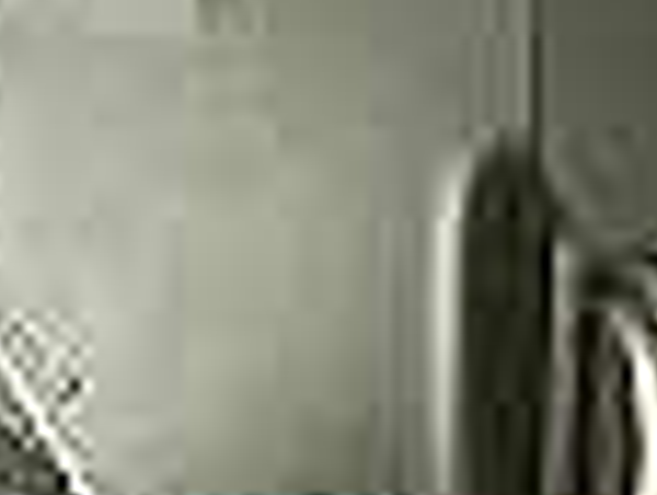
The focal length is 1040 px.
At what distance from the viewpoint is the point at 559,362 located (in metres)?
0.366

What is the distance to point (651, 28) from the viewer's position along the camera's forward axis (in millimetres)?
480

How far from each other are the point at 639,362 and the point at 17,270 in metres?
0.220

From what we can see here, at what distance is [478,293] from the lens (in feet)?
1.302

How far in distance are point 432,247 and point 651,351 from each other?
104 millimetres

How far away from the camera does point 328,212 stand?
0.403 metres

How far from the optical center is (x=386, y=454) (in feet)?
1.278

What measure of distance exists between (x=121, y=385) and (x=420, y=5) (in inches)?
7.58

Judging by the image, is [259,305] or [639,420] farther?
[259,305]

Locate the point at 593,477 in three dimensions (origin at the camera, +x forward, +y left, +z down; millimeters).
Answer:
(358, -95, 82)

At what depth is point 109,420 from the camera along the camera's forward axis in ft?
1.229

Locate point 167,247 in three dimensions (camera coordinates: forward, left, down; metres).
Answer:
(0.390, 0.059, 0.000)

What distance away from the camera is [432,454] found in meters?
0.391

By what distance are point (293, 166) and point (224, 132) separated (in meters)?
0.029

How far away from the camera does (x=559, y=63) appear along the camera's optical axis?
1.539ft

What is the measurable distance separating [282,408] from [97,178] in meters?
0.109

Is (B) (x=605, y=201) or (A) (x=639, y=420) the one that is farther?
(B) (x=605, y=201)

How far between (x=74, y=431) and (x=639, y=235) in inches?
10.00

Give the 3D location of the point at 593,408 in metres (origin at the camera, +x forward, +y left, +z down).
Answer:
(0.362, -0.095, 0.058)

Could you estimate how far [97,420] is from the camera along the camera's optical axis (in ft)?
1.227
